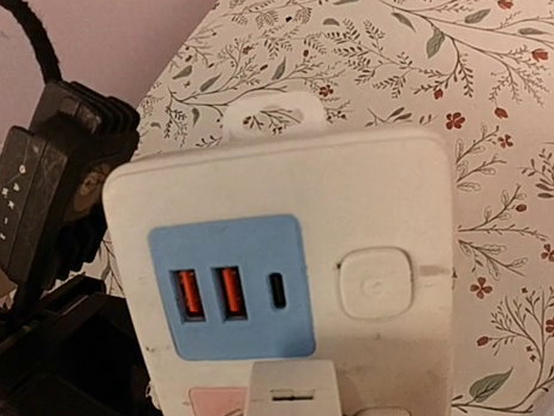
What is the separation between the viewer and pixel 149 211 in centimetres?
8.5

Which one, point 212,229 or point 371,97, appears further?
point 371,97

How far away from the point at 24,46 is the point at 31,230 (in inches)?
18.81

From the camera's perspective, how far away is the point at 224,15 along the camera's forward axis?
1.711ft

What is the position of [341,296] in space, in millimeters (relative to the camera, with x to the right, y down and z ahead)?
(13, 18, 83)

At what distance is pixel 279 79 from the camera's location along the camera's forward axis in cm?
41.5

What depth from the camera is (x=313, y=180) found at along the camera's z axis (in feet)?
0.26

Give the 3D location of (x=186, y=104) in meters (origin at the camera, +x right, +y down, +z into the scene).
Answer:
(-0.108, -0.125, 0.475)

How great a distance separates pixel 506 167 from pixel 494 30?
0.14 metres

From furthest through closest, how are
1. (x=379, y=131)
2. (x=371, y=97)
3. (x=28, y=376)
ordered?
(x=371, y=97) > (x=28, y=376) > (x=379, y=131)

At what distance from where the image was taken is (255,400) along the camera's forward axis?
3.00 inches

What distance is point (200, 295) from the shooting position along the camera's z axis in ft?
0.30

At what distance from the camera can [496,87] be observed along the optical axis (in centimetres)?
29.7

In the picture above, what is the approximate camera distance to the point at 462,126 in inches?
11.81

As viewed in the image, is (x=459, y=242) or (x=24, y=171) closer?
(x=24, y=171)

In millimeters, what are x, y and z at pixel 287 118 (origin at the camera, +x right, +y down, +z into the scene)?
(3, -22, 100)

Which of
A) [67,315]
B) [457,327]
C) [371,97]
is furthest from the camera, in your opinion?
[371,97]

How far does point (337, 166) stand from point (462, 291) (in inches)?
8.67

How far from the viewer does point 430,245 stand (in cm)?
7.9

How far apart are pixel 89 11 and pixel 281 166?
532 millimetres

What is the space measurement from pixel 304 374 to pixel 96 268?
420mm

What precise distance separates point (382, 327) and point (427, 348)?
1.2cm

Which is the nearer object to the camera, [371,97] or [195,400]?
[195,400]
